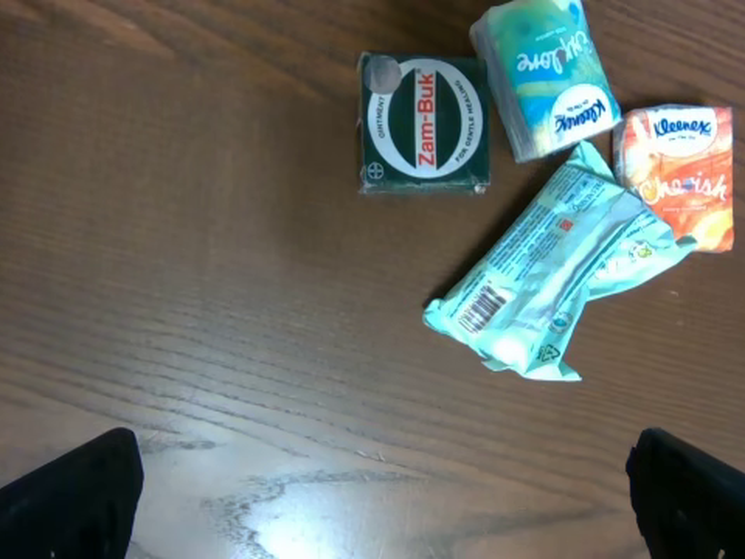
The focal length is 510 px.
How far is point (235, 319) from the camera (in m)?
0.253
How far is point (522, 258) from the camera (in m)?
0.246
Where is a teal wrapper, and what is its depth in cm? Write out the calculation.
Position in the image: (587, 246)
Opposite edges: (484, 363), (638, 199)
Size in pixels = √((638 - 484)² + (363 - 199)²) = 225 px
Actual size ≈ 10.9 cm
Distance = focal length · actual size / size in pixels = 510 · 10.9 / 225 = 24.7 cm
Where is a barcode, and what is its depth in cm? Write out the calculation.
Position in the image: (491, 302)
Opposite edges: (465, 328), (496, 292)
Size in pixels = √((496 - 465)² + (328 - 292)²) = 48 px
Actual size ≈ 2.3 cm
Distance = focal length · actual size / size in pixels = 510 · 2.3 / 48 = 24.4 cm
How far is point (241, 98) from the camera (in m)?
0.250
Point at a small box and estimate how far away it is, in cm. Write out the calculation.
Position in the image: (426, 93)
Opposite edges: (424, 56), (424, 193)
Size in pixels = 193 - 56 = 137 px
Actual size ≈ 6.4 cm
Distance = focal length · actual size / size in pixels = 510 · 6.4 / 137 = 23.8 cm
